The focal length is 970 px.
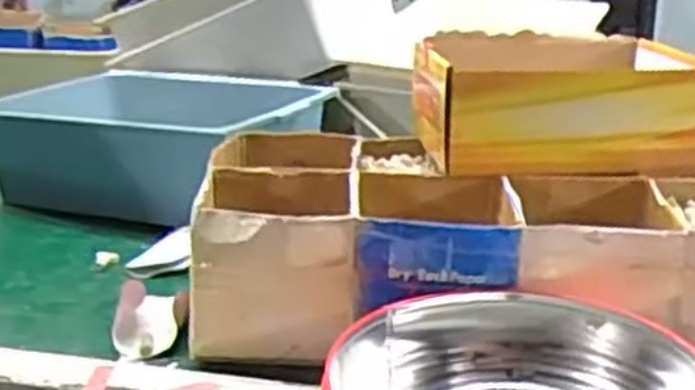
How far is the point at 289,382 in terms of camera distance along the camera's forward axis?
711 millimetres

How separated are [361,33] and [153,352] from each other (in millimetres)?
630

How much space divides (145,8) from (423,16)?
38.1cm

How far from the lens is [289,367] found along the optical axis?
2.418 ft

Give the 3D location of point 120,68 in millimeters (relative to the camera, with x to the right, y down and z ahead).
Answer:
(-323, -179, 1380)

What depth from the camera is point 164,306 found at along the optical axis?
2.775ft

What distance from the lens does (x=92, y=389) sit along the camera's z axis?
707 millimetres

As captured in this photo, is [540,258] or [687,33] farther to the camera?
[687,33]

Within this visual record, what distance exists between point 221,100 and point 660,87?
1.904ft

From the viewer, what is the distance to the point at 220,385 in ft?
2.332

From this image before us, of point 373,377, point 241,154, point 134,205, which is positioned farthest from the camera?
point 134,205

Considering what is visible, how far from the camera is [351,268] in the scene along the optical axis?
0.719m

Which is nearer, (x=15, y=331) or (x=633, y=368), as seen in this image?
(x=633, y=368)

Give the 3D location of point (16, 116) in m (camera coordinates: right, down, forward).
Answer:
(-0.369, -0.088, 1.084)

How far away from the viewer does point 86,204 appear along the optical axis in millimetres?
1089

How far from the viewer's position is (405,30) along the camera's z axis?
1321 millimetres

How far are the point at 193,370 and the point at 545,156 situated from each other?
1.117ft

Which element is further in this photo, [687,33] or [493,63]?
[687,33]

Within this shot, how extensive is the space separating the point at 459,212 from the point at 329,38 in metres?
0.481

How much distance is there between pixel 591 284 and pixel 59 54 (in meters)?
1.063

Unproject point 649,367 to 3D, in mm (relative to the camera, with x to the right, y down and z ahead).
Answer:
(221, 126, 707)

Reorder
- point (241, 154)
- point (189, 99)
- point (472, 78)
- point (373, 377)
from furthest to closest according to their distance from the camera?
point (189, 99) > point (241, 154) > point (472, 78) > point (373, 377)

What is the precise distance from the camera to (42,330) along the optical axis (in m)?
0.818
